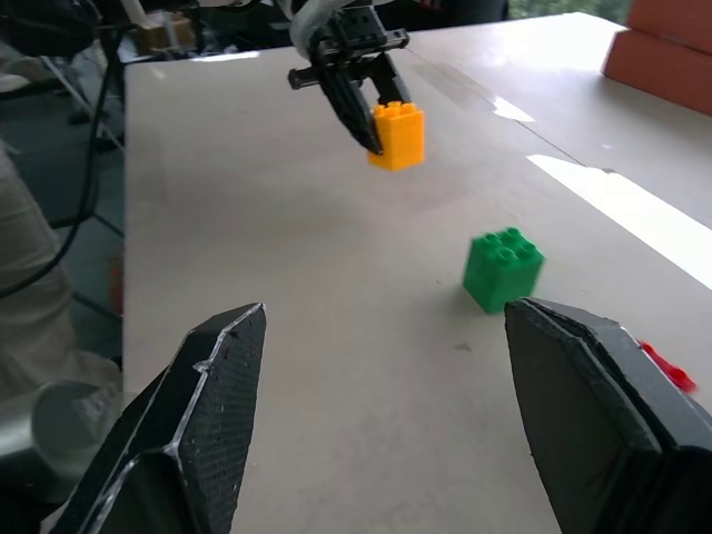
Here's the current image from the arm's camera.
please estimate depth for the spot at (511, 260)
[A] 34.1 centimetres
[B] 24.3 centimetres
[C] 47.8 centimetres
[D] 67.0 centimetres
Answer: B
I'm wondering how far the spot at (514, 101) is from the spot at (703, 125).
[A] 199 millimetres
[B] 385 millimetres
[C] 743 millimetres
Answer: A
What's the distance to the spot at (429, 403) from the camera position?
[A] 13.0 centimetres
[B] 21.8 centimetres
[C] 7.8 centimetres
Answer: B
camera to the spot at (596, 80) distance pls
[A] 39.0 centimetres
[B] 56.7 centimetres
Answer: B
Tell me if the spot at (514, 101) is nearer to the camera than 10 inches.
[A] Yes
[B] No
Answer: B
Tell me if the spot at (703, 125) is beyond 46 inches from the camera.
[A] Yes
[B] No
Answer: B
